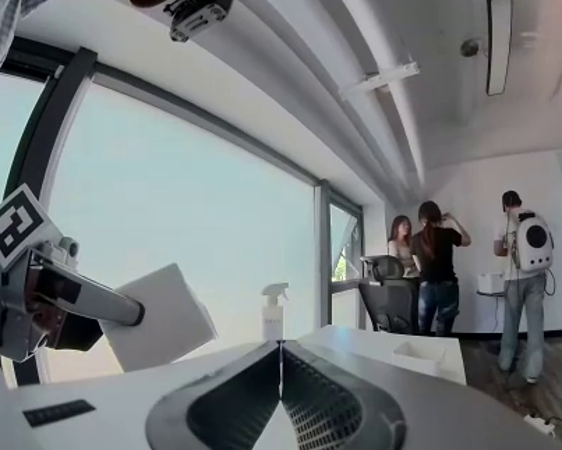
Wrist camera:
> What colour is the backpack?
White with a dark round panel
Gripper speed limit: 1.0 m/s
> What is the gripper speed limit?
The gripper speed limit is 1.0 m/s.
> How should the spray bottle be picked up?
Grip it around its body, keep it upright and avoid squeezing the trigger.
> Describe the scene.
A gripper reaches over a pale table in a bright room with large windows and pipes along the ceiling. A spray bottle stands ahead, and another robotic arm with a square marker is on the left. Three people stand near the far wall on the right, close to an office chair.
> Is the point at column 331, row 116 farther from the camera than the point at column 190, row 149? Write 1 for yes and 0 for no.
1
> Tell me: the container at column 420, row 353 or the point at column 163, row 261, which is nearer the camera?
Of the container at column 420, row 353 and the point at column 163, row 261, nearest the camera position is the container at column 420, row 353.
